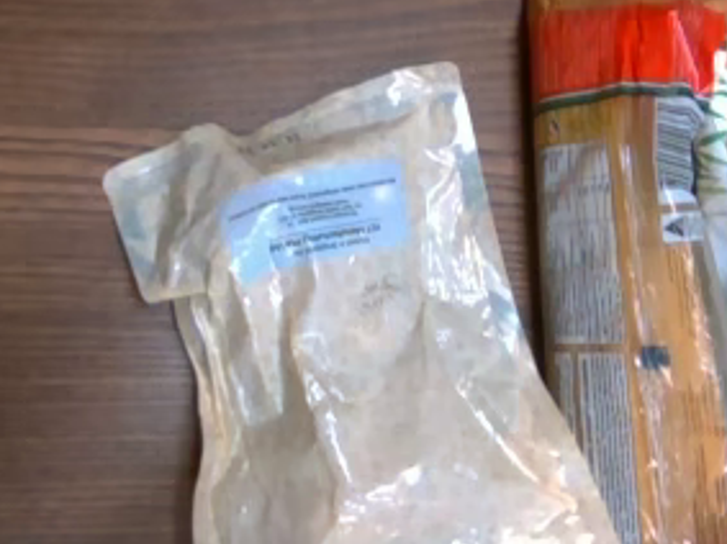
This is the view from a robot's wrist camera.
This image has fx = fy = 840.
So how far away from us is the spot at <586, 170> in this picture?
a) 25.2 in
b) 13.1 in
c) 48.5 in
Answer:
b
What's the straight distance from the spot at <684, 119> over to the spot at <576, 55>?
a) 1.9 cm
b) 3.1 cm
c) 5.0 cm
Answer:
c
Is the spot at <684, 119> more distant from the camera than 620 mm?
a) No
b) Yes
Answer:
a
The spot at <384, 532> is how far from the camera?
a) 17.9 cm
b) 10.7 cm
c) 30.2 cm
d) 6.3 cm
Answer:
c
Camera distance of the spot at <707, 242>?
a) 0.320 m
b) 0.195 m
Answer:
a
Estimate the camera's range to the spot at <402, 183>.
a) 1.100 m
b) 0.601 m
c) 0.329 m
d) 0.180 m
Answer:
c
